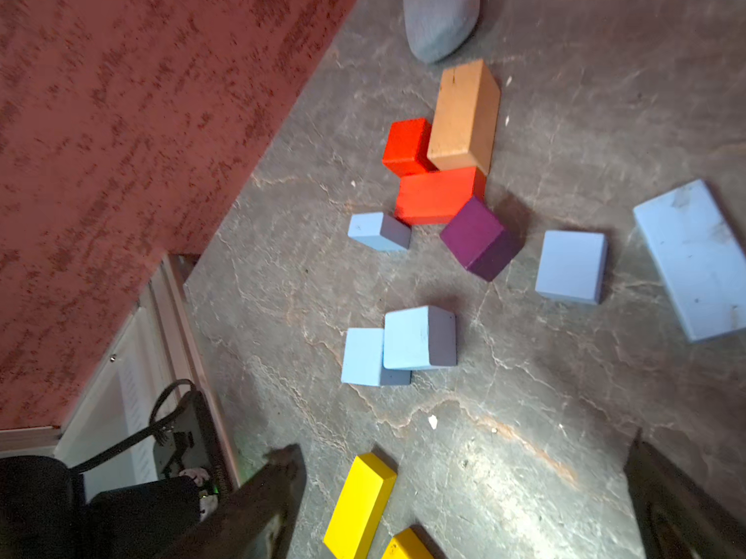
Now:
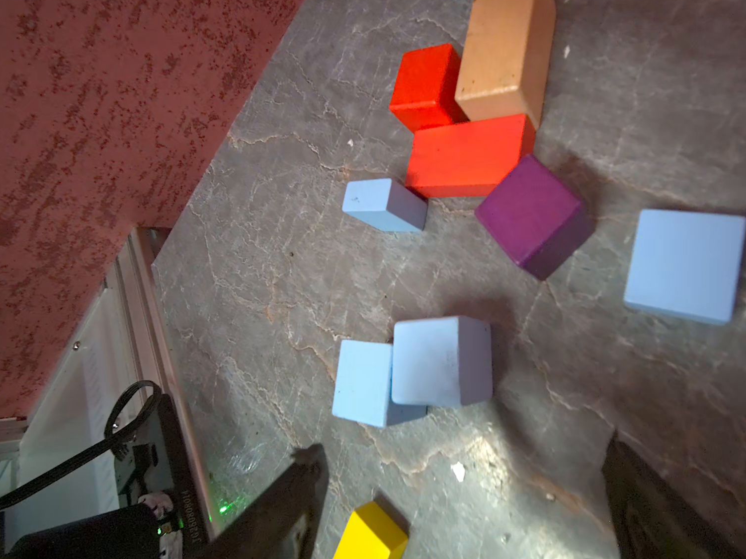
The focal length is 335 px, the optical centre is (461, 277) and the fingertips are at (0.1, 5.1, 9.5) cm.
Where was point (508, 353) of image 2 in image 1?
[467, 334]
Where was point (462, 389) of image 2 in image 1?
[431, 354]
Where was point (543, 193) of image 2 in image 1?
[482, 221]
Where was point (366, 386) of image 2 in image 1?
[365, 359]
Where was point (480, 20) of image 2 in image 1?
[443, 102]
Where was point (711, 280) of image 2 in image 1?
[584, 274]
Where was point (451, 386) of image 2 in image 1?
[423, 352]
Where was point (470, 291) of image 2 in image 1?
[441, 292]
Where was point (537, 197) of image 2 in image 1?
[478, 224]
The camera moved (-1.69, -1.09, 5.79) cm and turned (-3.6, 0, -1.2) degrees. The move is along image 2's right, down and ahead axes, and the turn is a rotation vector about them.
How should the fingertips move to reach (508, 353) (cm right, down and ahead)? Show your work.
In image 1: (467, 334)
Lens distortion: small
With the camera's turn undone = (467, 334) rotated by (3.6, 0, 1.2) degrees = (466, 313)
Shift in x = 466 - 508 = -42 px
Pixels from centre = 466 - 461 = 5 px
Depth = (focal length * move right - pixels from centre * move ahead) / shift = (335 * (-1.69) - 5 * 5.79) / (-42) = (-566.15 - 28.95) / (-42) = -595.1 / (-42) = 14.2 cm
Right of the camera ≈ 2.0 cm
Down from the camera ≈ 3.0 cm
Offset = (right, down, depth) - fingertips = (2.0, 3.0, 14.2) - (0.1, 5.1, 9.5) = (1.9, -2.1, 4.7) cm
Between the fingers? no
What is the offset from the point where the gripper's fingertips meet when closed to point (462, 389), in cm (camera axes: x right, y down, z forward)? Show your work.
In image 1: (431, 354)
Lens distortion: small
With the camera's turn undone = (431, 354) rotated by (3.6, 0, 1.2) degrees = (430, 331)
Shift in y = 331 - 389 = -58 px
Pixels from centre = 331 - 277 = 54 px
Depth = (focal length * move down - pixels from centre * move ahead) / shift = (335 * (-1.09) - 54 * 5.79) / (-58) = (-365.15 - 312.66) / (-58) = -677.81 / (-58) = 11.7 cm
Right of the camera ≈ 0.0 cm
Down from the camera ≈ 3.7 cm
Offset = (right, down, depth) - fingertips = (0.0, 3.7, 11.7) - (0.1, 5.1, 9.5) = (-0.1, -1.4, 2.2) cm
Between the fingers? no
